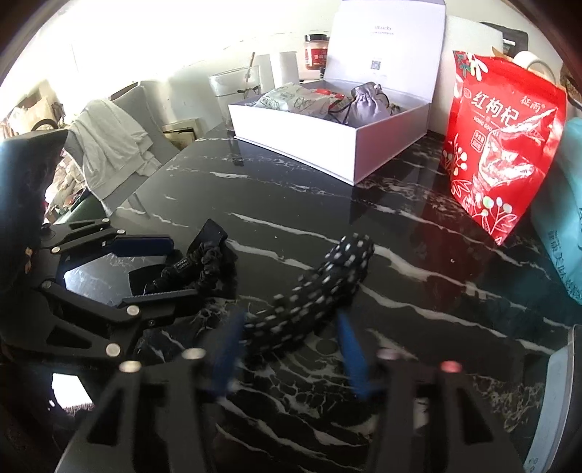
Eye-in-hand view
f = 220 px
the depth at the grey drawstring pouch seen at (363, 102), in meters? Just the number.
0.223
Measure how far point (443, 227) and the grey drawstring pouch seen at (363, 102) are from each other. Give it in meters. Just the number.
0.182
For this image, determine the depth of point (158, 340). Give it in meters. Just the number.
0.130
